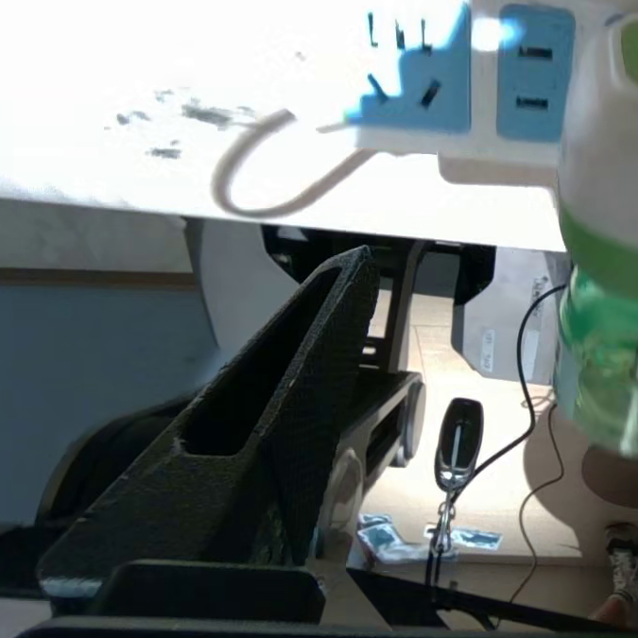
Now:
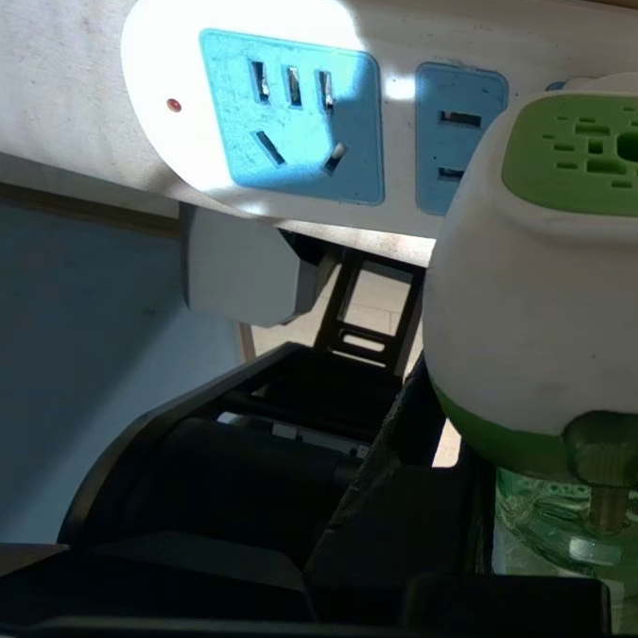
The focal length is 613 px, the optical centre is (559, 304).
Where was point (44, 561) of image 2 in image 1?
[0, 531]
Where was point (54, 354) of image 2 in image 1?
[109, 408]
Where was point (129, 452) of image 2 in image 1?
[86, 441]
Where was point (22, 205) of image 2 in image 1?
[74, 286]
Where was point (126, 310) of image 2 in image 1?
[167, 361]
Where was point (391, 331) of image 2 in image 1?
[382, 334]
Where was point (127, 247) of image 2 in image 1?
[164, 306]
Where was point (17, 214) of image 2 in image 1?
[71, 294]
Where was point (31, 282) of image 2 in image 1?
[86, 349]
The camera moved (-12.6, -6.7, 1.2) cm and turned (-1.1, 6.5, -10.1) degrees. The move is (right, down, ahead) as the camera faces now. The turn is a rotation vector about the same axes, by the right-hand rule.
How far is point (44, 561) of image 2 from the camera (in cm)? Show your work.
Match in image 1: (0, 531)
Lens distortion: small
Without the rotation = (0, 531) rotated by (1.1, -6.5, 10.1) degrees = (-175, 426)
Parallax in x = -175 - 44 = -219 px
Pixels from centre = -175 - 559 = -734 px
Depth = (focal length * move right - pixels from centre * move ahead) / parallax = (613 * (-12.6) - (-734) * 1.2) / (-219) = (-7723.8 - (-880.8)) / (-219) = -6843 / (-219) = 31.2 cm
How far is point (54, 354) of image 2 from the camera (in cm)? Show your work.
Match in image 1: (109, 408)
Lens distortion: small
Without the rotation = (109, 408) rotated by (1.1, -6.5, 10.1) degrees = (-19, 311)
Parallax in x = -19 - 54 = -73 px
Pixels from centre = -19 - 559 = -578 px
Depth = (focal length * move right - pixels from centre * move ahead) / parallax = (613 * (-12.6) - (-578) * 1.2) / (-73) = (-7723.8 - (-693.6)) / (-73) = -7030.2 / (-73) = 96.3 cm
